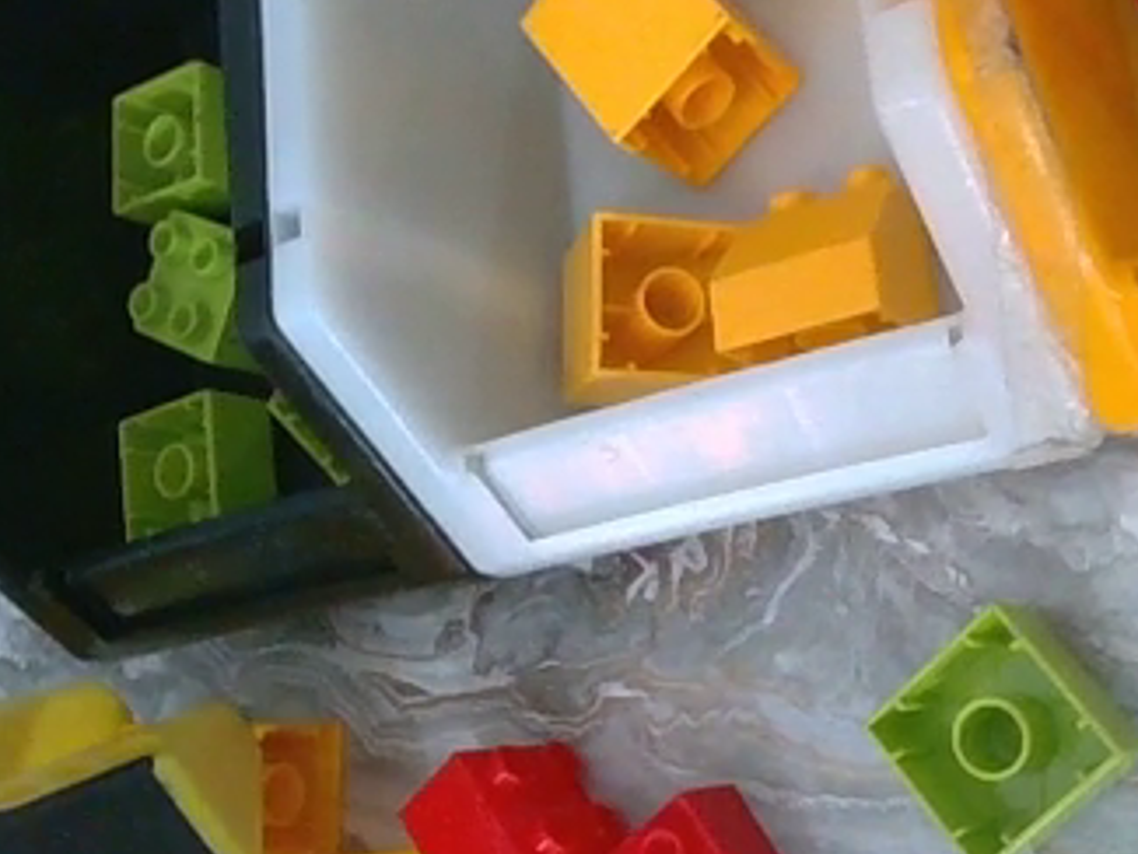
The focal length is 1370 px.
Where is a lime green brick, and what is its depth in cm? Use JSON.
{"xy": [1003, 736], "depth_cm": 22.3}
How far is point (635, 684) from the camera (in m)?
0.28
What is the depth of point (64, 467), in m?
0.32
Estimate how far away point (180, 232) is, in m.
0.33
